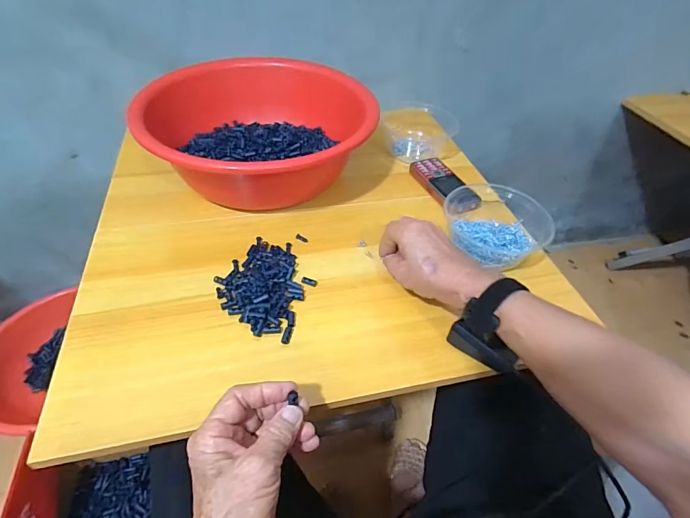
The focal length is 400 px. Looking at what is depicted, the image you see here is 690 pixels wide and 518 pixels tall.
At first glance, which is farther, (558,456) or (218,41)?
(218,41)

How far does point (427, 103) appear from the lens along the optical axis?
2.822 feet

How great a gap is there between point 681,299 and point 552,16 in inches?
37.20

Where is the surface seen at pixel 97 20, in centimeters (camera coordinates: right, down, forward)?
(-37.6, -36.1, 59.9)

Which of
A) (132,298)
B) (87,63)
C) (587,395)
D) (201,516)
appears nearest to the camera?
(201,516)

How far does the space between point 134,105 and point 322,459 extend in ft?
2.148

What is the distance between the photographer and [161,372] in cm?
39.2

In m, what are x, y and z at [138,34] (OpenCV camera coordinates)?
(-0.327, -0.355, 0.624)

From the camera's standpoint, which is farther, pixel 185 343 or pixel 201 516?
pixel 185 343

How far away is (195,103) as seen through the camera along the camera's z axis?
61.3cm

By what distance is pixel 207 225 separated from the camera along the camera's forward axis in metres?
0.549

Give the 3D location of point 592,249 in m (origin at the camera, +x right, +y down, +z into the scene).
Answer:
(0.798, -0.030, 1.277)

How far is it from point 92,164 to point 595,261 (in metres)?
1.405

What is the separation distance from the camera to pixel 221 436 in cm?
29.6

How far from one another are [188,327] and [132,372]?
0.068 m

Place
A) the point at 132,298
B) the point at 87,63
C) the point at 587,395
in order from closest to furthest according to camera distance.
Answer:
the point at 587,395
the point at 132,298
the point at 87,63

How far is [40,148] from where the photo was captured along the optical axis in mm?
725

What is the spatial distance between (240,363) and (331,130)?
46.2 centimetres

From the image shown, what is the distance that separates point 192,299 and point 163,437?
0.153 m

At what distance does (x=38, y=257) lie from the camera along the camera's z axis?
87.9 cm

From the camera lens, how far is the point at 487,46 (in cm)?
77.9

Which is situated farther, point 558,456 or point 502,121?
point 502,121

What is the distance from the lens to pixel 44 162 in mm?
744
